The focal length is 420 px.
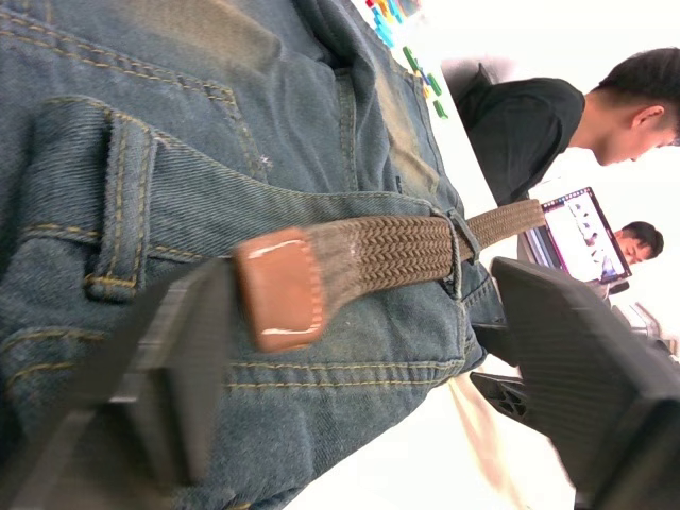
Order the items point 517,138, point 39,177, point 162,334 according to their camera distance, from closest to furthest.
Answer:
point 162,334
point 39,177
point 517,138

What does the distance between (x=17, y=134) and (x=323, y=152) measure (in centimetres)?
15.3

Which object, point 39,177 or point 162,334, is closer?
point 162,334

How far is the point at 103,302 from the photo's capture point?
3.58 inches

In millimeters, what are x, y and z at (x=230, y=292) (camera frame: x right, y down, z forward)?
(-24, 9, 95)

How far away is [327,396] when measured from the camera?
12.9 cm

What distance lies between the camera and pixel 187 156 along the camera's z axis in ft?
0.410

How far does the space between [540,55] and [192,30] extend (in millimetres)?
1017

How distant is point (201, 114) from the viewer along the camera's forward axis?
0.157 m

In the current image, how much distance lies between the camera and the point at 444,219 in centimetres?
20.3

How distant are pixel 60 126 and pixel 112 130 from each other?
12mm

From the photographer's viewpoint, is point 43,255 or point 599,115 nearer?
point 43,255

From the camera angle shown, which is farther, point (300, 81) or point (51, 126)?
point (300, 81)

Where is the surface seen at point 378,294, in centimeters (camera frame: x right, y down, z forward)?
(1.7, 1.8, 17.3)

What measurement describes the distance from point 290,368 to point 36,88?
101 mm

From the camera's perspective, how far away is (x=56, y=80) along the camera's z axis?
0.370 feet

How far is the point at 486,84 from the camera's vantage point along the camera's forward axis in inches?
36.71

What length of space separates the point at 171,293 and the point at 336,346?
7.9cm

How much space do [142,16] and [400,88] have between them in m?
0.306

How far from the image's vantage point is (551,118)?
0.866m

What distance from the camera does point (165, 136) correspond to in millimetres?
121

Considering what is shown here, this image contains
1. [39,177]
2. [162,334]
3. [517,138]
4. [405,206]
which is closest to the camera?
[162,334]

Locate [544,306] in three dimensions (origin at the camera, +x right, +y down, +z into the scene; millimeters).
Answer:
(42, 11, 83)
